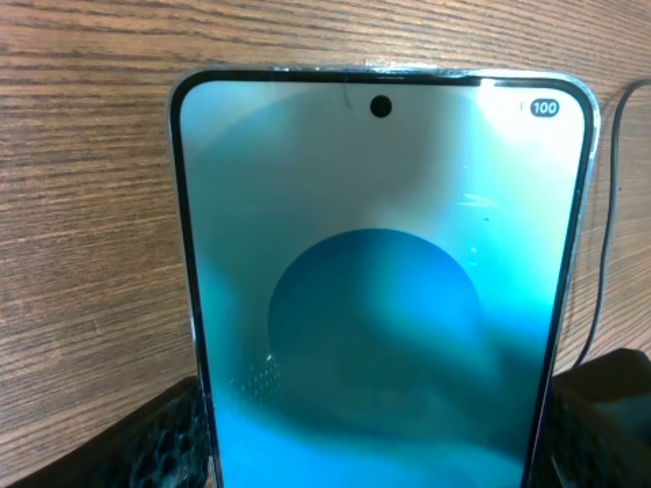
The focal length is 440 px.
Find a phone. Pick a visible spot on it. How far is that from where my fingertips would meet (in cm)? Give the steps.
Where the fingertips would meet: pixel (369, 401), depth ≈ 9.5 cm
Phone: pixel (380, 185), depth ≈ 7.1 cm
Forward = object depth - fingertip depth = 7.1 - 9.5 = -2.4 cm
Right of the fingertips ≈ 0.2 cm
Down from the fingertips ≈ -4.3 cm
Distance = sqrt(forward^2 + right^2 + down^2) = sqrt((-2.4)^2 + 0.2^2 + (-4.3)^2) = 4.9 cm
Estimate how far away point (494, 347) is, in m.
0.078
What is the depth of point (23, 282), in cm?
10.6
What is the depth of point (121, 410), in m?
0.128
